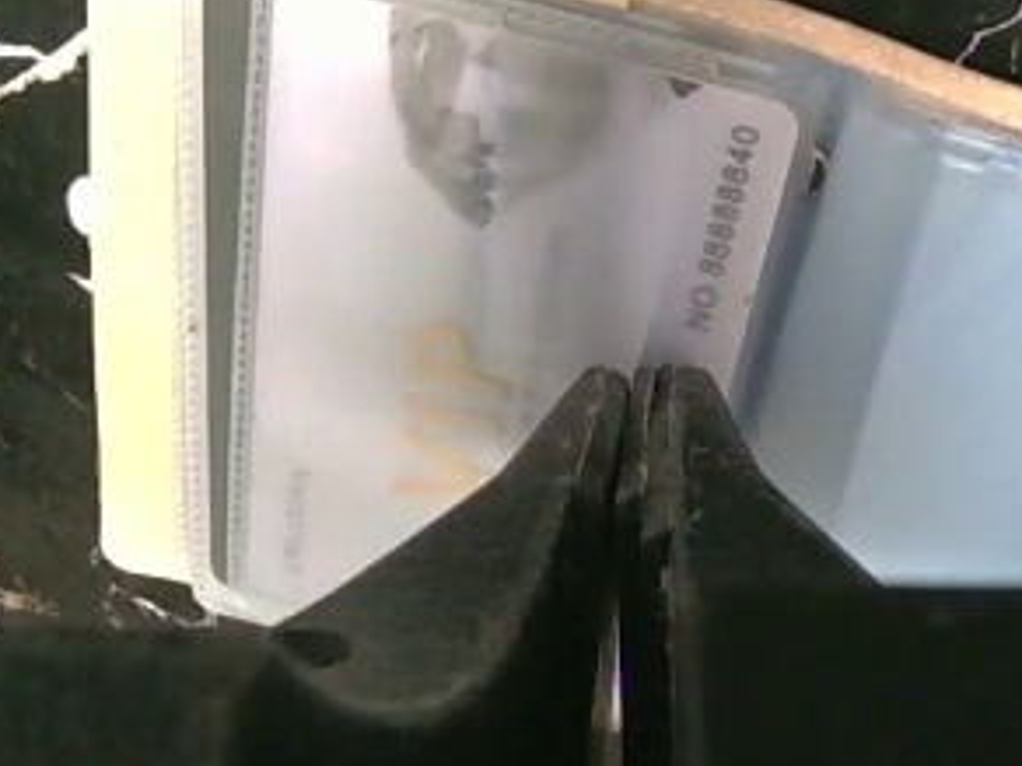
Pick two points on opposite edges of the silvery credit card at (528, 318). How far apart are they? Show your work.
True span ≈ 5.8 cm
Opposite edges: (249, 295), (744, 336)
Apparent span = sqrt((744 - 249)^2 + (336 - 295)^2) = 497 px
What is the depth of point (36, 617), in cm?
21.5
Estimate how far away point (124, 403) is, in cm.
17.7
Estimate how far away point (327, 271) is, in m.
0.155
